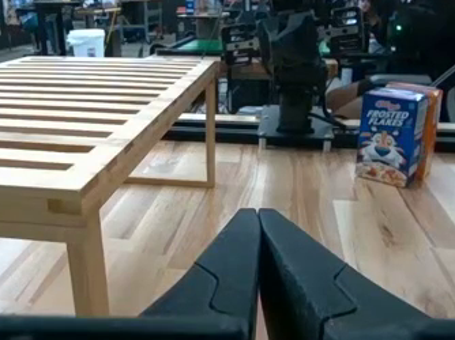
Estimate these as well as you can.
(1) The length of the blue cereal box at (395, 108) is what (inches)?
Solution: 5.0 inches
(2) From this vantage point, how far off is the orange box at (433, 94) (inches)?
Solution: 22.9 inches
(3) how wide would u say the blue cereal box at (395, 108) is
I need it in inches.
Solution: 3.1 inches
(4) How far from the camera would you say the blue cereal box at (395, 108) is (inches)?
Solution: 22.6 inches
